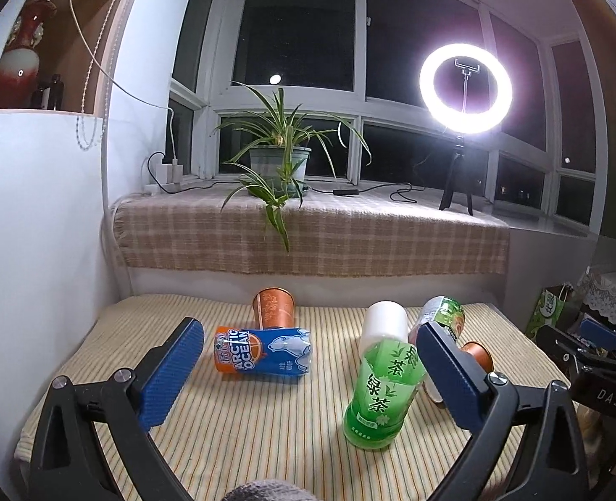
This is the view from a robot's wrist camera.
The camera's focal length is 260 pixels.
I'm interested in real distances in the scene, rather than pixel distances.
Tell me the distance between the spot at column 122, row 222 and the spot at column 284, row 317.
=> Roughly 39.3 cm.
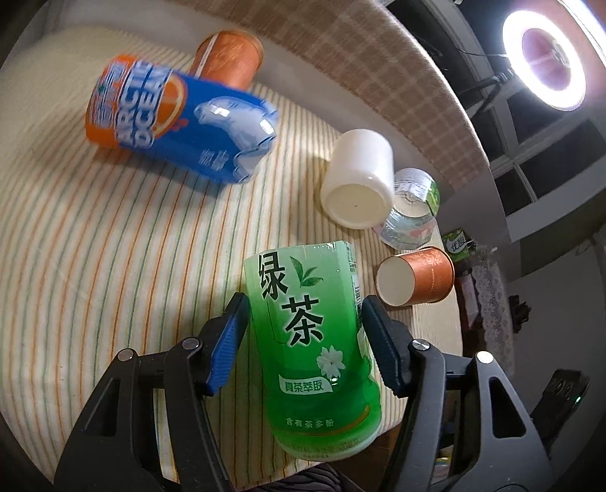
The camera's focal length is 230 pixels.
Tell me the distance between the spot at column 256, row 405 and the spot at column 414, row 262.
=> Roughly 18.7 cm.
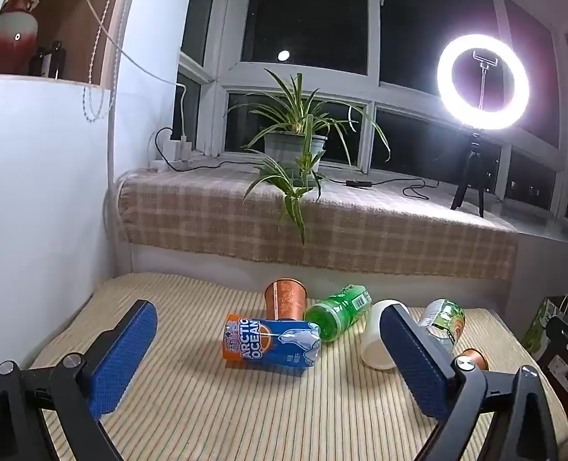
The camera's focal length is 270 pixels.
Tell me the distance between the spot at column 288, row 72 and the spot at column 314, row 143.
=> Roughly 71.1 cm.
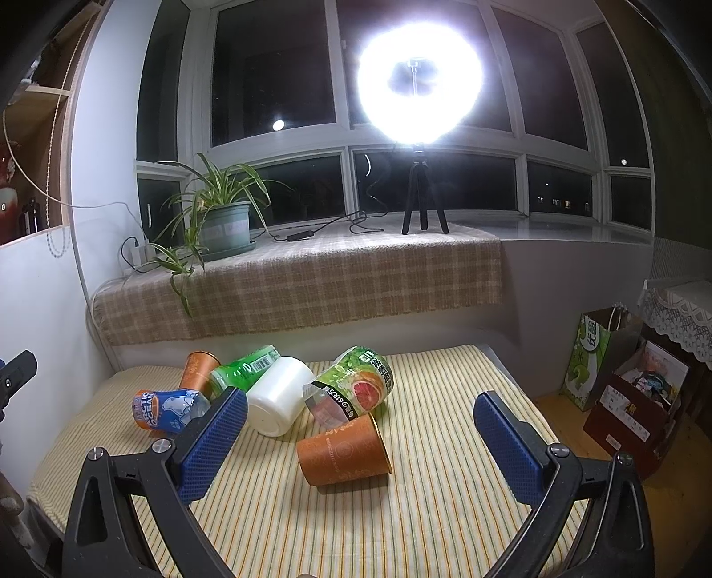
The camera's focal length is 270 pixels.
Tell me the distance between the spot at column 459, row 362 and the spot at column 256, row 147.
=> Roughly 115.7 cm.
